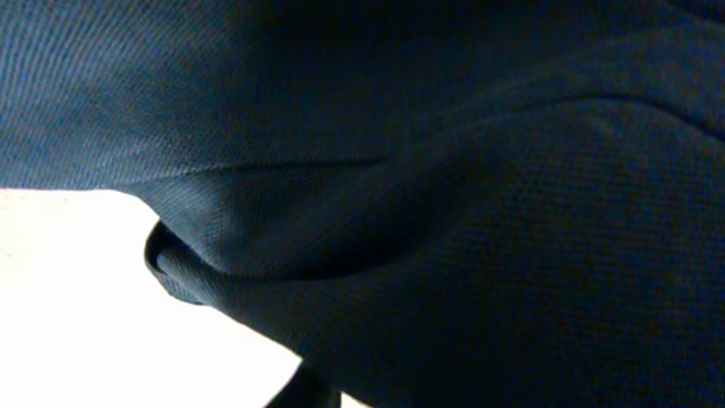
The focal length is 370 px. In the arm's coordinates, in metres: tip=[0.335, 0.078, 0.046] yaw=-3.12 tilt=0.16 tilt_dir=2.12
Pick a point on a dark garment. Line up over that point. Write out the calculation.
Dark garment: pixel (424, 170)
Going straight down, the gripper lands at: (347, 208)
Offset right in the picture ≈ 0.014 m
Offset up in the picture ≈ 0.047 m
Picture right, in the arm's axes = (cos(yaw), sin(yaw)) = (cos(-3.12), sin(-3.12)) = (-1.000, -0.022)
Picture up, in the arm's axes = (-sin(yaw), cos(yaw)) = (0.022, -1.000)
Move = offset right × picture right + offset up × picture up = 0.014 × (-1.000, -0.022) + 0.047 × (0.022, -1.000) = (-0.013, -0.047) m
Goal = tip + move = (0.335, 0.078) + (-0.013, -0.047) = (0.322, 0.031) m
Distance to move = √((-0.013)² + (-0.047)²) = 0.049 m
Lined up before the move (within 0.02 m)? 0.049 ≥ 0.02, so no
